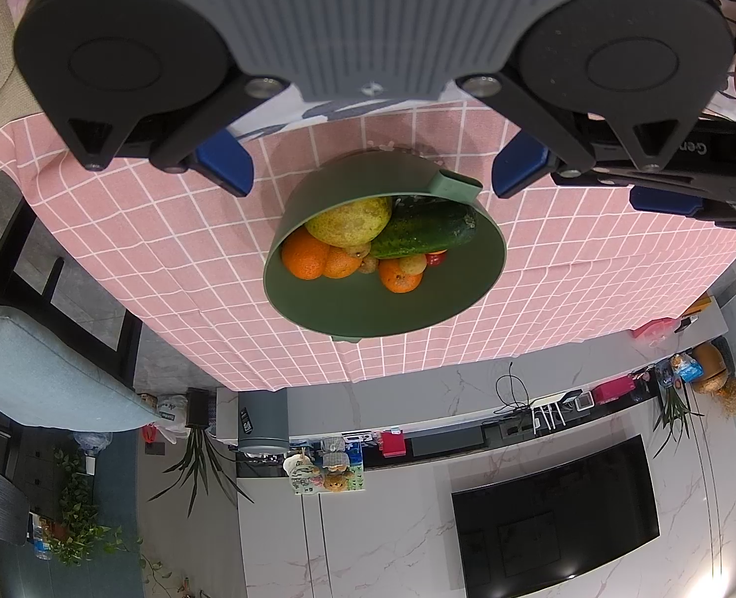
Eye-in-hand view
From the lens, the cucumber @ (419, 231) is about 27.6 cm away.
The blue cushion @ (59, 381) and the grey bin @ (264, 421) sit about 124.6 cm from each other.
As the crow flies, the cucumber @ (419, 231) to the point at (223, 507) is 216.1 cm.
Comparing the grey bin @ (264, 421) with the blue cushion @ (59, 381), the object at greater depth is the grey bin.
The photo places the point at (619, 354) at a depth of 180.2 cm.
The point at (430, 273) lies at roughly 37.8 cm from the camera.
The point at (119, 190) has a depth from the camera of 27.2 cm.
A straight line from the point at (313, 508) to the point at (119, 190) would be 197.8 cm long.
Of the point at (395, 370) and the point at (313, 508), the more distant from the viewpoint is the point at (313, 508).
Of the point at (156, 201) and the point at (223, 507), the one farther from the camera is the point at (223, 507).
